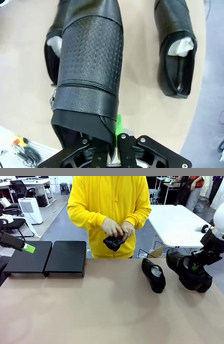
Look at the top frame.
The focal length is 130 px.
Of the spot at pixel (14, 141) and the gripped shoe seen at (90, 52), the camera is closer to the gripped shoe seen at (90, 52).
The spot at pixel (18, 24) appears at a camera distance of 31.6 centimetres.
The z-distance from the camera to the spot at pixel (107, 34) is 10.7 centimetres.
